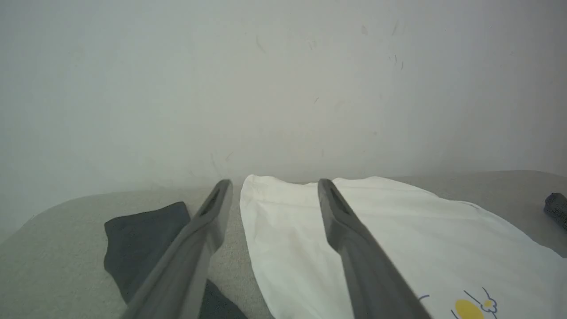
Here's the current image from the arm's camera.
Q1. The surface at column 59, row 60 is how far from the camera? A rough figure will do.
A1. around 39 cm

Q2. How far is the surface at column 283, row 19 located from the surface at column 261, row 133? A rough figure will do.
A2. around 23 cm

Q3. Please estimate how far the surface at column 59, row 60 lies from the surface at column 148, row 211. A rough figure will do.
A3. around 34 cm

